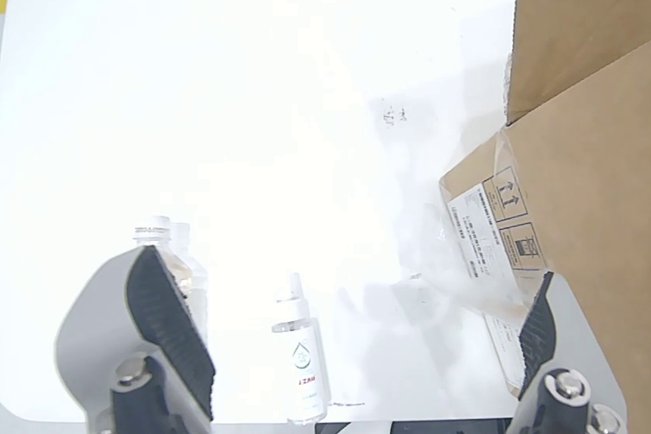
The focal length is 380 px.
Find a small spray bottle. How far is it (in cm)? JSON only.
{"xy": [298, 353], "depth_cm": 33.6}
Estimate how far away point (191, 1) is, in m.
0.376
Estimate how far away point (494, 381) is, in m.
0.393
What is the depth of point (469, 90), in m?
0.395
